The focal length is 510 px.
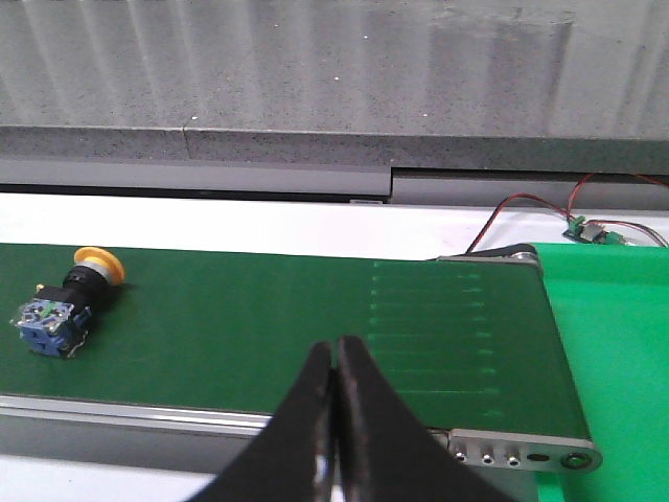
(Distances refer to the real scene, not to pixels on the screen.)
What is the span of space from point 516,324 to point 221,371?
201 mm

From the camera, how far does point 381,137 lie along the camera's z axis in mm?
543

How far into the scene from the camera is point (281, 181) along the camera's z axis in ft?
2.009

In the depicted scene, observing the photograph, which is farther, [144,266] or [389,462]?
[144,266]

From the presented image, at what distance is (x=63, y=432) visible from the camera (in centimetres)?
33.9

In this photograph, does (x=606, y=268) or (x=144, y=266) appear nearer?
(x=144, y=266)

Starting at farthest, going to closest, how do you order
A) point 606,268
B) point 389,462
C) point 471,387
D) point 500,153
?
point 500,153 → point 606,268 → point 471,387 → point 389,462

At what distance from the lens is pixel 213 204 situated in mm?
614

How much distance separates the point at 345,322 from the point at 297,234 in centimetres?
21.6

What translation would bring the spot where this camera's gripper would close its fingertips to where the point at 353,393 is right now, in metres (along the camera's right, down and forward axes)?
(0.001, -0.006, -0.029)

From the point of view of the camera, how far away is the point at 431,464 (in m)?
0.067

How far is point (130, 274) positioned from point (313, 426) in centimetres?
37.2

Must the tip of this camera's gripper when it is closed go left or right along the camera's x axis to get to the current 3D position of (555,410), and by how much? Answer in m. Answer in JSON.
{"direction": "right", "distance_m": 0.126}

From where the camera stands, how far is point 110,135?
1.872 ft

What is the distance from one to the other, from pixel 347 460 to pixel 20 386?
32.0cm

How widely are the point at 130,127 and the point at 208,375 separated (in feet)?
1.157

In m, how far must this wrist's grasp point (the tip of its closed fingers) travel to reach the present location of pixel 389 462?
0.050

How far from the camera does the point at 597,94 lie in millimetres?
600

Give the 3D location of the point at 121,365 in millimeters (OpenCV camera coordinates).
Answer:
(-138, 83, 341)

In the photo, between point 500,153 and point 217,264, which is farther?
point 500,153

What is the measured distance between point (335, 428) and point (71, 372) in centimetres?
30.4

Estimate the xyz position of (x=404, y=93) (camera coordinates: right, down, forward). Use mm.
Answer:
(88, -176, 625)

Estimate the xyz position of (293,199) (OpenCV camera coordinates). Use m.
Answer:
(-0.046, -0.048, 0.625)

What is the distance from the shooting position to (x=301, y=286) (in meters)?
0.395

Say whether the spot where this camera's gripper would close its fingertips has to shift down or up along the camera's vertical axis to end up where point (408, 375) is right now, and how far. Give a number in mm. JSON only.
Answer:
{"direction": "down", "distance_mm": 54}

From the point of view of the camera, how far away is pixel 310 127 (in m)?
0.559

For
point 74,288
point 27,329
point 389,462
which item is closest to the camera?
point 389,462
